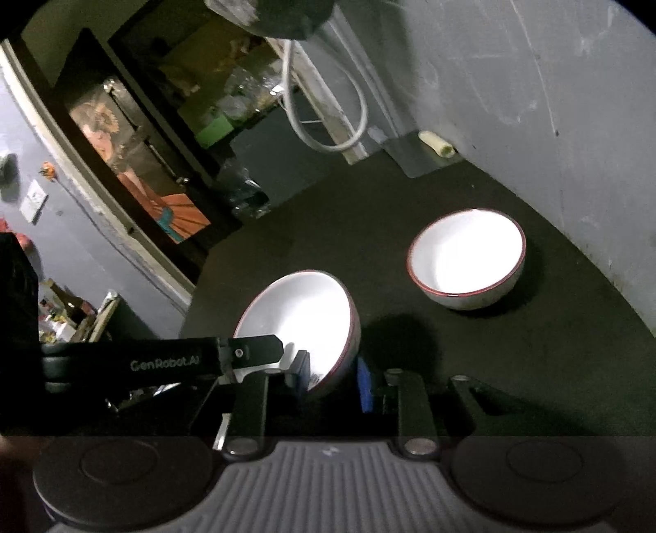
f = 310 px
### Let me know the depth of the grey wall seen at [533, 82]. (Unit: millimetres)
About 127 mm.

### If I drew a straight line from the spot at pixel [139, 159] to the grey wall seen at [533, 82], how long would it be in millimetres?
About 1803 mm.

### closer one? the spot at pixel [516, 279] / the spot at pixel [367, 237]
The spot at pixel [516, 279].

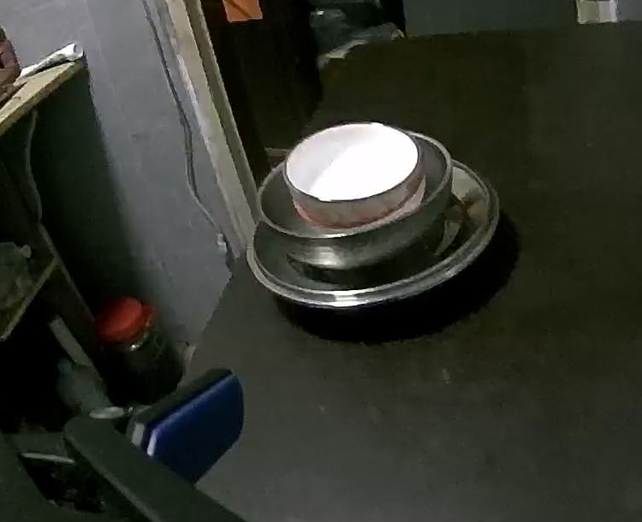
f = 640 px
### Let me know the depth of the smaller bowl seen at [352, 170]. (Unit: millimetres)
About 383 mm.

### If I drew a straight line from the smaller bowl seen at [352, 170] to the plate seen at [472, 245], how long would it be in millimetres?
About 86 mm.

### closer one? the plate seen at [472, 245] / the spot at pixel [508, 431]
The spot at pixel [508, 431].

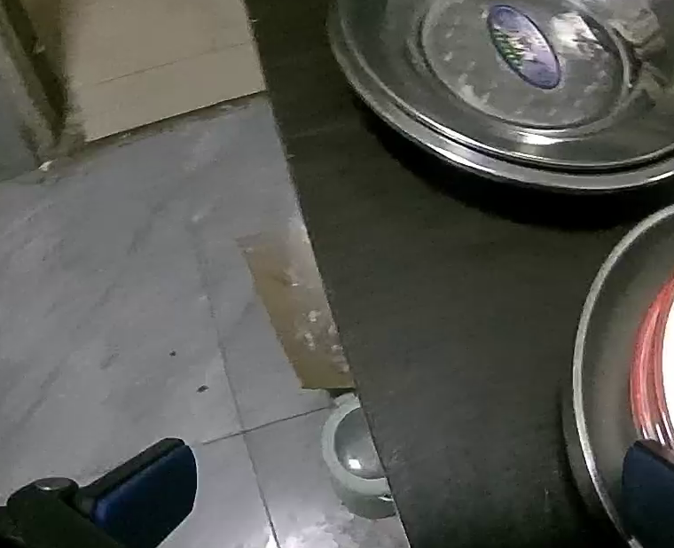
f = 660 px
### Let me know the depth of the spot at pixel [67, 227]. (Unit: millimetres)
About 1112 mm.

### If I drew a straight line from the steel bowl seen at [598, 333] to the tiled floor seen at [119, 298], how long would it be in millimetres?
About 988 mm.

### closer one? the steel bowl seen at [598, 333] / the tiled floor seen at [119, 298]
The steel bowl.

